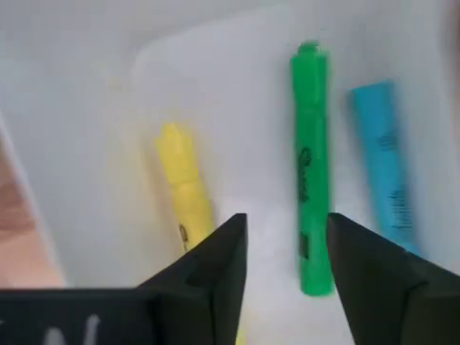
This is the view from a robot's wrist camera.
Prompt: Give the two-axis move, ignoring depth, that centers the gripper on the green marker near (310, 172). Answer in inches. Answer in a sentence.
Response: Jog 0.5 inches right and 0.3 inches up.

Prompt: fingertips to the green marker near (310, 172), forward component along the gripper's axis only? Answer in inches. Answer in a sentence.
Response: The green marker near (310, 172) is 1.6 inches ahead.

